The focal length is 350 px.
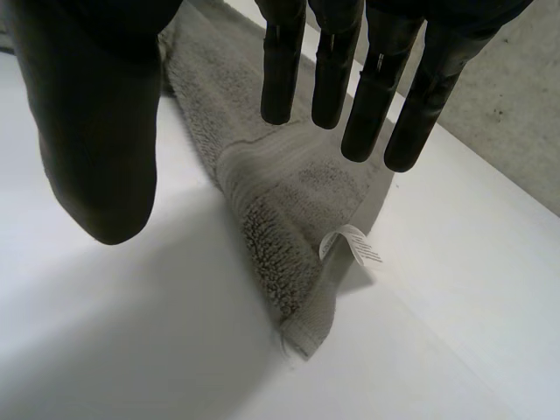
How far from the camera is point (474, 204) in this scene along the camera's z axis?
424mm

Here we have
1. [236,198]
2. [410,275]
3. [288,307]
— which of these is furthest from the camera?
[410,275]

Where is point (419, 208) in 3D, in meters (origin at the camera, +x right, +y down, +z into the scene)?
(0.141, 0.002, 0.340)

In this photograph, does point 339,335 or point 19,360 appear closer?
point 19,360

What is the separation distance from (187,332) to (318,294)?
0.232 ft

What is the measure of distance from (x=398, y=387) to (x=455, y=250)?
0.582ft

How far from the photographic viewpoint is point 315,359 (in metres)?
0.161

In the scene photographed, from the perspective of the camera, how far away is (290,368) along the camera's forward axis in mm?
151

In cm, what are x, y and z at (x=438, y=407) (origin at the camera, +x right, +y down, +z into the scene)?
(8.2, 10.2, 17.4)

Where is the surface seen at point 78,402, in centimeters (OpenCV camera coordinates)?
(-6.7, 6.6, 11.5)

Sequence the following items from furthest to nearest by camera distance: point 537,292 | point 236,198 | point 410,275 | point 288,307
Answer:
point 537,292 → point 410,275 → point 236,198 → point 288,307

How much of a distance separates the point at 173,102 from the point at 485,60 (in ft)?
1.948

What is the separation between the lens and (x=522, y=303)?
29.4 cm

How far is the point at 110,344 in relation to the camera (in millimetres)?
130

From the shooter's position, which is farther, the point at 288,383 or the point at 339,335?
the point at 339,335

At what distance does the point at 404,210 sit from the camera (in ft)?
1.053

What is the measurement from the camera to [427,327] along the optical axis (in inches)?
8.39

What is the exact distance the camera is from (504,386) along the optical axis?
20.9cm

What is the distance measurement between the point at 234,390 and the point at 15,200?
0.412 feet

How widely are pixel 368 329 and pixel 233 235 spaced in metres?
0.091

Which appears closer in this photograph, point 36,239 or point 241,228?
point 36,239

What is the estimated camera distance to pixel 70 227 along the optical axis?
6.06 inches

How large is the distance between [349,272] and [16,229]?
174 millimetres
